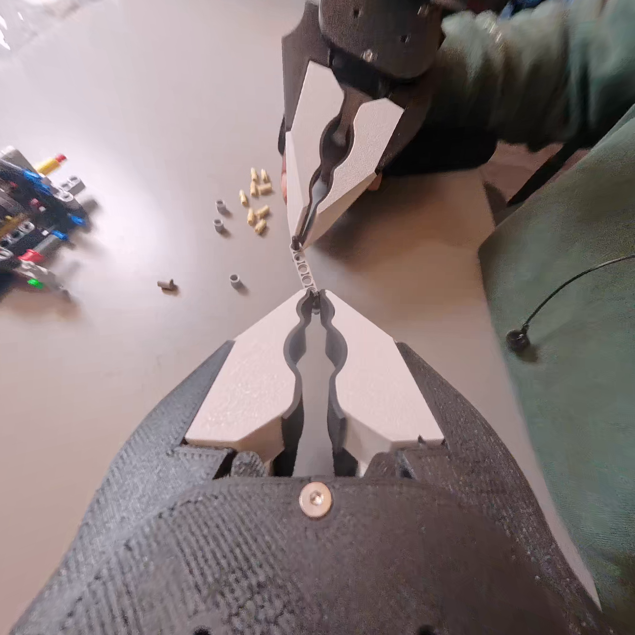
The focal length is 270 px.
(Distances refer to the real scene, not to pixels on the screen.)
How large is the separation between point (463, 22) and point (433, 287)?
0.22 meters

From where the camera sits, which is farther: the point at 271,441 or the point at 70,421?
the point at 70,421

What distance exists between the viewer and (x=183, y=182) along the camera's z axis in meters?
0.23

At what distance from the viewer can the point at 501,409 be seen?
0.19 meters

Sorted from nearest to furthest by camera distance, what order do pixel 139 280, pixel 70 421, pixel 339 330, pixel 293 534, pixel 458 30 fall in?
pixel 293 534, pixel 339 330, pixel 70 421, pixel 139 280, pixel 458 30

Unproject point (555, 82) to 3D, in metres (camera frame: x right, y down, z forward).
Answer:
(0.225, -0.222, 0.251)

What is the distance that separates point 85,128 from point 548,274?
1.297ft

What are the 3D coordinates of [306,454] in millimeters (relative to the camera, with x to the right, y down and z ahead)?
(-7, 82, 160)

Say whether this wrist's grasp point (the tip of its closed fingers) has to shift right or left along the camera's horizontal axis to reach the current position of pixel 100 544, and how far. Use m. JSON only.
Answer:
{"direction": "left", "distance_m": 0.039}

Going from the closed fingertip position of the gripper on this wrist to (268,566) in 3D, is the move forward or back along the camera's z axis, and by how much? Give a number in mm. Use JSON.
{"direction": "back", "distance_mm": 110}

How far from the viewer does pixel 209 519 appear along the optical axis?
0.155ft

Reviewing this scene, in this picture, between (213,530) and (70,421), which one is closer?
(213,530)

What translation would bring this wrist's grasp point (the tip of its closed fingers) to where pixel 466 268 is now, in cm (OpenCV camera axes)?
(13.3, -3.0, 8.6)

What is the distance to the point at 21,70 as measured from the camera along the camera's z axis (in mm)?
252

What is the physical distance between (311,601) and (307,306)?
99 mm

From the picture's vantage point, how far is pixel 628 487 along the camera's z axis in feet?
0.45

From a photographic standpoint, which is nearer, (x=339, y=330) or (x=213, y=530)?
(x=213, y=530)

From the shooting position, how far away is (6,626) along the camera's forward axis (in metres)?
0.12

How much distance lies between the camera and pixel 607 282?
0.16m

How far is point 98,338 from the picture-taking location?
0.551 ft

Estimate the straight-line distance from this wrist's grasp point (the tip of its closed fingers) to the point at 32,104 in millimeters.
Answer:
320

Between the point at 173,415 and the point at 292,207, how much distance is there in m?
0.14

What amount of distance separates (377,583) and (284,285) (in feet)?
0.59

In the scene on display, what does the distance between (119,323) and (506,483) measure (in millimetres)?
208

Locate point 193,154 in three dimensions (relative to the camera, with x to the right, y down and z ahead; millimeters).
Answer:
(-113, -149, 243)

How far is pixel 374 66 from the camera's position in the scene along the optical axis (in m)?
0.15

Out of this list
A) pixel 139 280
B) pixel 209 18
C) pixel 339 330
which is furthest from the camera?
pixel 209 18
